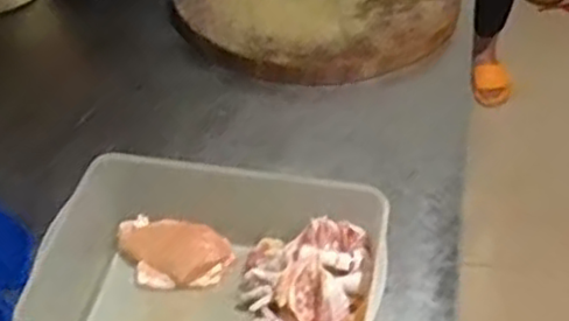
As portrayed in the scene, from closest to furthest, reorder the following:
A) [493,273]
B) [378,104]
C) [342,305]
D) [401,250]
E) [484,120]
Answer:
[342,305] < [401,250] < [378,104] < [493,273] < [484,120]

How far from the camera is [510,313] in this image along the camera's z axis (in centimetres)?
168.5

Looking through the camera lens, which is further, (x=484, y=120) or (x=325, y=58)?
(x=484, y=120)

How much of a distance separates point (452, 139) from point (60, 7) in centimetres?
64.4

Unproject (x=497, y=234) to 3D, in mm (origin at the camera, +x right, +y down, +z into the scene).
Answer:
(480, 166, 1771)

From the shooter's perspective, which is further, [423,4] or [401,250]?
[423,4]

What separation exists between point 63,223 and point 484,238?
1178 mm

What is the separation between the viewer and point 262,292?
0.807 meters

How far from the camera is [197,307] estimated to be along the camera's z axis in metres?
0.843

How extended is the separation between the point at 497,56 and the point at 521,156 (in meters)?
0.381

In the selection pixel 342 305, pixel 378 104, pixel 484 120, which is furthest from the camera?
pixel 484 120

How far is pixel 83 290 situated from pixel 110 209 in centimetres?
10.2

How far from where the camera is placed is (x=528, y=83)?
6.998 ft

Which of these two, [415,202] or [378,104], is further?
[378,104]

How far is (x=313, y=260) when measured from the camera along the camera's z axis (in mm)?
773

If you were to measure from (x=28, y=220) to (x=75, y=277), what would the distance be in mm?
209

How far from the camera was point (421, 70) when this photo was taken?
107.7cm

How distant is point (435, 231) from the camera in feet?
2.869

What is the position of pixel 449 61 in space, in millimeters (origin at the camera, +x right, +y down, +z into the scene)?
(231, -139, 1103)

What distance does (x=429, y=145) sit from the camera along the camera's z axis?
103.1 cm

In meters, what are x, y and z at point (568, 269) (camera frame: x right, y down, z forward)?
(0.628, 0.240, 1.727)

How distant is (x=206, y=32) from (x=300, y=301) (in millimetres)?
472

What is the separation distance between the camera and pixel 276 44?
1072 millimetres
